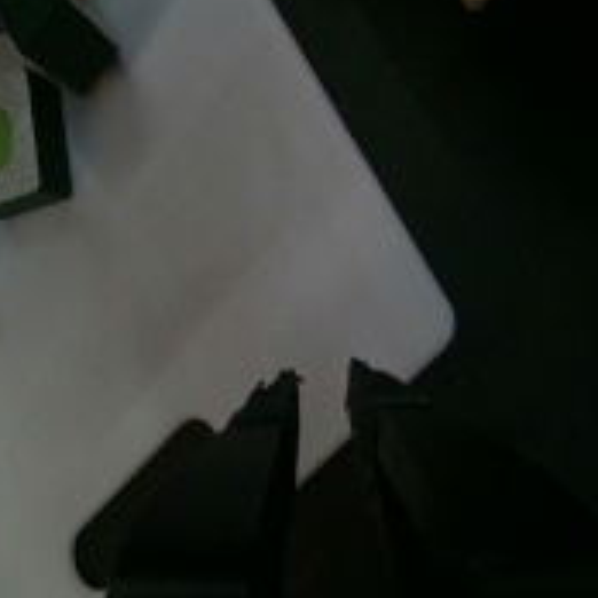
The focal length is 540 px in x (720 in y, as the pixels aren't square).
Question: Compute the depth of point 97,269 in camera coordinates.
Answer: 232 mm

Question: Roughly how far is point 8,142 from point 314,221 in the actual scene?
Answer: 125 mm

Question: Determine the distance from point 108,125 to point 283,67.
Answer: 77 mm

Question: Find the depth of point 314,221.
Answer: 214 mm

